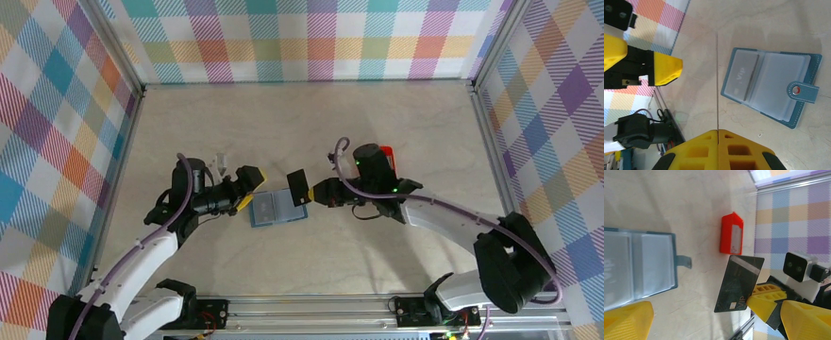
Question: Give me the range from the camera to the spot at (x=710, y=51). Report lengths in inches.
Answer: approx. 14.8 in

Question: Give me the range from the camera to the credit card at (x=717, y=81). Report lengths in inches.
Answer: approx. 13.0 in

Question: Give me the range from the camera to the spot at (x=752, y=58). Report lengths in inches.
Answer: approx. 10.0 in

